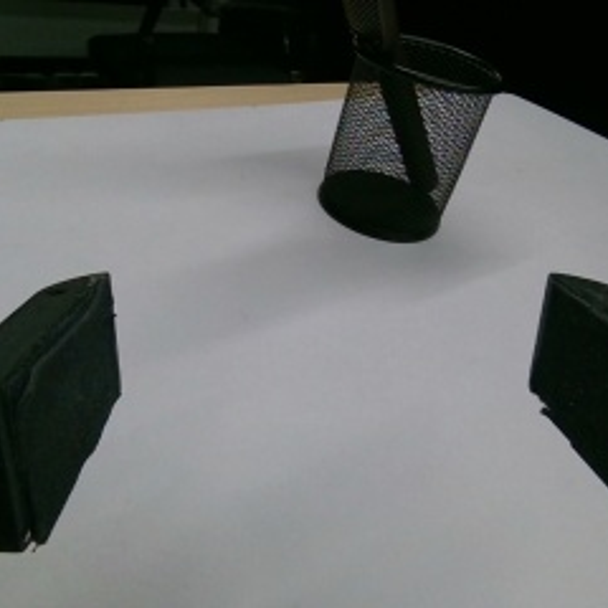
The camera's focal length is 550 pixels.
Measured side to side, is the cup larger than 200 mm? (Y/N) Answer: N
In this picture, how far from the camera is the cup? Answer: 301 mm
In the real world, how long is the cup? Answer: 128 mm
